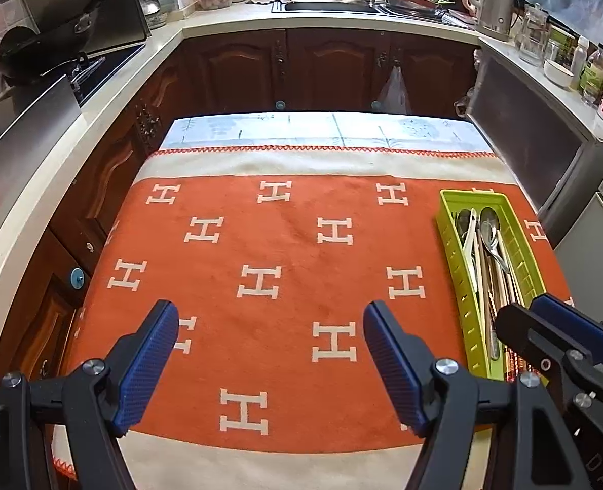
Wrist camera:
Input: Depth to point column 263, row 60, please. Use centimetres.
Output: 91.3 centimeters
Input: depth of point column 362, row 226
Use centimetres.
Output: 41.3 centimeters
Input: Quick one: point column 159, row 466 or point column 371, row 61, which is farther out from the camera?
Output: point column 371, row 61
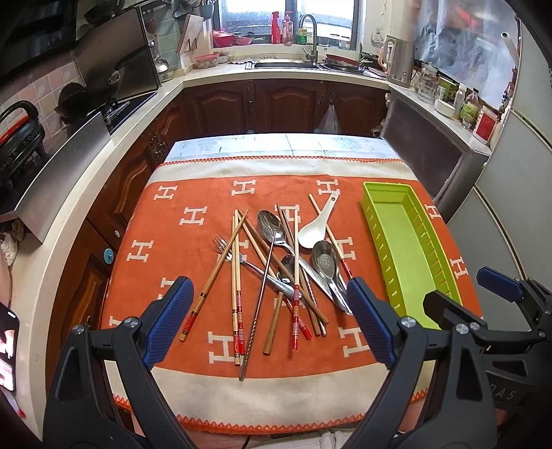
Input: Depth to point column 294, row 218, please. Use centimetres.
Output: 37.1 centimeters
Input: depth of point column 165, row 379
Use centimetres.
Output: 19.5 centimeters
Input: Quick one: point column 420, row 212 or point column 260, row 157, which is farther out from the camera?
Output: point column 260, row 157
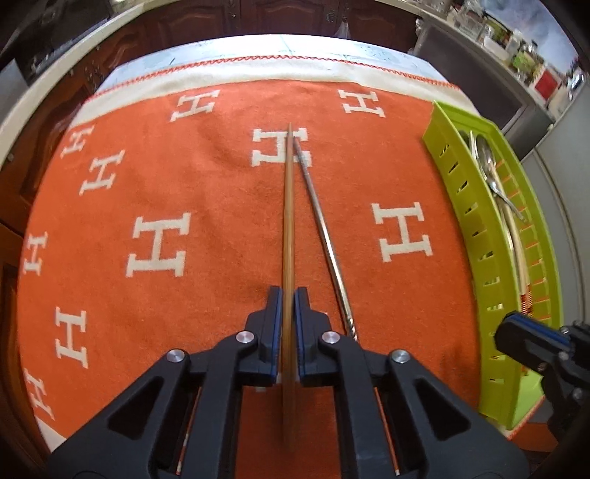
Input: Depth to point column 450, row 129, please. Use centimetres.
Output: 14.7 centimeters
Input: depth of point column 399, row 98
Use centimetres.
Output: 22.2 centimeters
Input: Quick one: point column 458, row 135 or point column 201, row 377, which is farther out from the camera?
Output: point column 458, row 135
